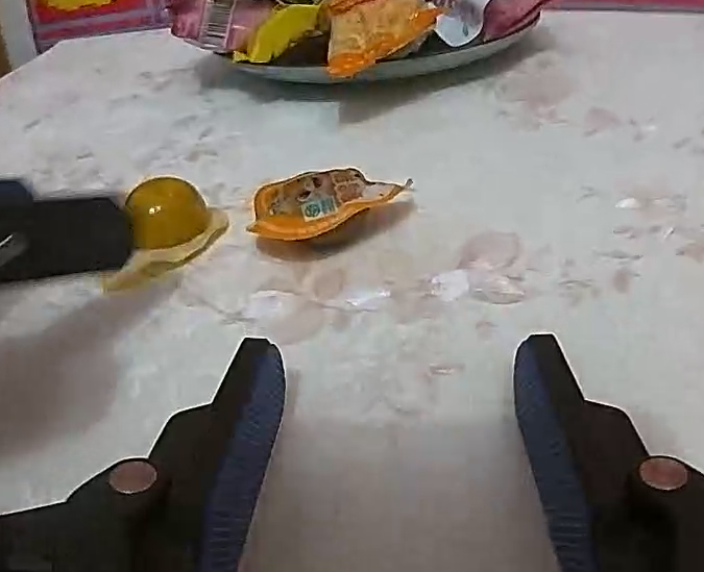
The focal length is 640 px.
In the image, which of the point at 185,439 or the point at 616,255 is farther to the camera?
the point at 616,255

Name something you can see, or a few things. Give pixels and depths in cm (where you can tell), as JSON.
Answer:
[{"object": "orange cup", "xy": [319, 202], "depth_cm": 17.2}, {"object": "plate", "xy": [381, 70]}, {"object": "jelly cup", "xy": [166, 216], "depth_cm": 18.5}]

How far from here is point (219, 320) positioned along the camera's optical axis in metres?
0.16

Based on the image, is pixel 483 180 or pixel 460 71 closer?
pixel 483 180

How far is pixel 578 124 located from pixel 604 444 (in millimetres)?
170

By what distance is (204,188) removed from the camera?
0.734 feet

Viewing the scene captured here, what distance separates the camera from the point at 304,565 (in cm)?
10.7

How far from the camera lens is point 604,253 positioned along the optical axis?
0.16 meters

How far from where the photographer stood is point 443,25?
27.3cm

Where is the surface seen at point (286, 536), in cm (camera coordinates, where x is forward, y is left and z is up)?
(11.2, 1.3, -4.7)

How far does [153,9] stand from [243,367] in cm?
44.9

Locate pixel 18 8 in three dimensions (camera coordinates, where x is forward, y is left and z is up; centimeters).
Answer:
(50.5, 32.3, 24.7)

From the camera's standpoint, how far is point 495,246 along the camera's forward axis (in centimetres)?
17.4

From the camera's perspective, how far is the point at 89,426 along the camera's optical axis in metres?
0.14

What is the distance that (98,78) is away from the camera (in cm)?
36.2

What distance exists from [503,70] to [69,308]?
21.8 centimetres

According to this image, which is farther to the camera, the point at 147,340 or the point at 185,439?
the point at 147,340

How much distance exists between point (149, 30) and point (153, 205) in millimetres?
369
